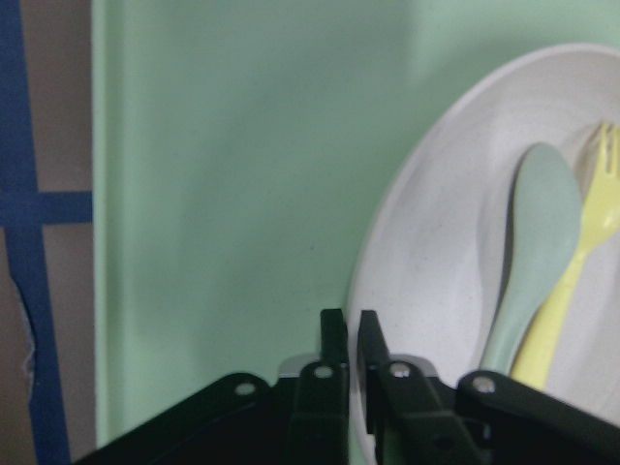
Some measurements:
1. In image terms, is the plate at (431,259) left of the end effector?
No.
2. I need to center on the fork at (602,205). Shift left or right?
Right.
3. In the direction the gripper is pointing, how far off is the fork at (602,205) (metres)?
0.053 m.
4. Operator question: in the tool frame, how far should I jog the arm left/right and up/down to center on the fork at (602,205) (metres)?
Right: 0.114 m and up: 0.040 m.
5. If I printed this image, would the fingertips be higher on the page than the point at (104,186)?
No.
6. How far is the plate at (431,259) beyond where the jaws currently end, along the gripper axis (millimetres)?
33 mm.
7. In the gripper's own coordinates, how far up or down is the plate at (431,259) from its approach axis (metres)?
Up: 0.021 m.
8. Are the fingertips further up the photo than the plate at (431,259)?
No.
